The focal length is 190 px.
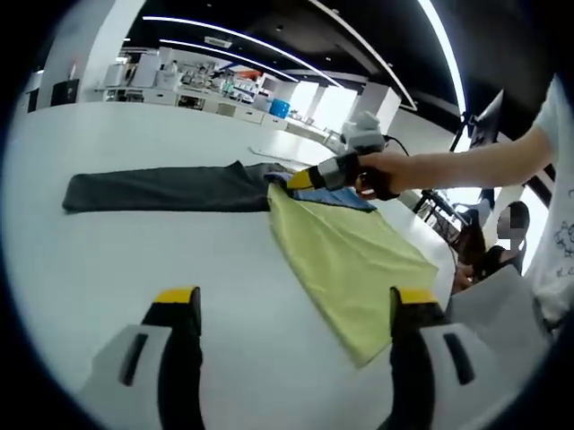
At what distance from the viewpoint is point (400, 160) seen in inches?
10.93

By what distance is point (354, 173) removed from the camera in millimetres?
300

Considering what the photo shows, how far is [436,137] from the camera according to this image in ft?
11.84

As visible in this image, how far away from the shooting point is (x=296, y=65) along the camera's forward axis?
205.33 inches

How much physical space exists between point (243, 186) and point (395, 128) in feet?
18.30

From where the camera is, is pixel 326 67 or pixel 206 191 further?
pixel 326 67

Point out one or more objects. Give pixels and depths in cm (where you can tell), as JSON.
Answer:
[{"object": "white table", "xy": [108, 259]}, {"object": "garment", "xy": [345, 255], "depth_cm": 26.2}]

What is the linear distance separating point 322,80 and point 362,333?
7.20 meters

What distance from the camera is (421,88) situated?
272.2cm

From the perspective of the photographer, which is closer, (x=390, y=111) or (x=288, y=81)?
(x=390, y=111)

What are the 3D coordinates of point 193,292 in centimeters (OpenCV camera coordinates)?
(-5.7, 4.6, 8.9)

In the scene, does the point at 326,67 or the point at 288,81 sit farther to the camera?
the point at 288,81

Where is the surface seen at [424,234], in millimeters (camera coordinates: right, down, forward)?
(480, 85, 570)

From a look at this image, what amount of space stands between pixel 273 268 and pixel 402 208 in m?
0.73

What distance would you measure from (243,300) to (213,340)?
4.9cm

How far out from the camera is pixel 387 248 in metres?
0.34

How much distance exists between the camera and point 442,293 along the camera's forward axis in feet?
0.92

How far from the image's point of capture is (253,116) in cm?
221.4
